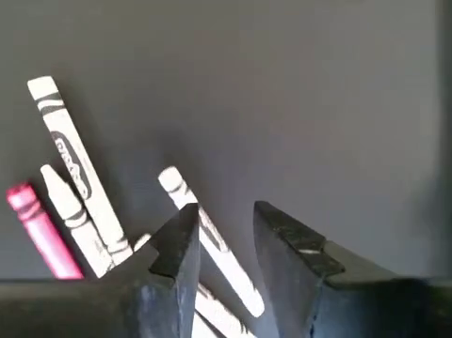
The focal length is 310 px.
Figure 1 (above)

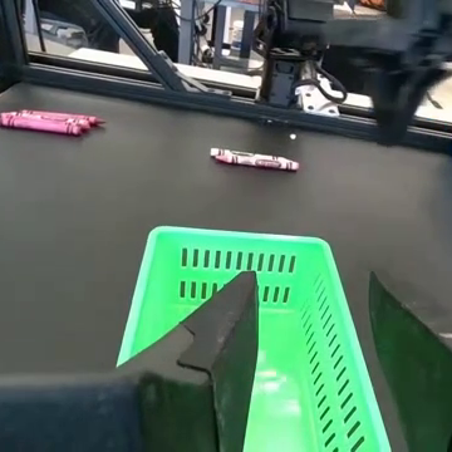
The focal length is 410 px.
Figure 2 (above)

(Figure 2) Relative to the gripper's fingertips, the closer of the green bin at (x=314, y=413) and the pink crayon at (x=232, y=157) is the green bin.
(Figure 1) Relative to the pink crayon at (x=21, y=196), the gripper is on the right.
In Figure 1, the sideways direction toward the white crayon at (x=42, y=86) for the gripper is left.
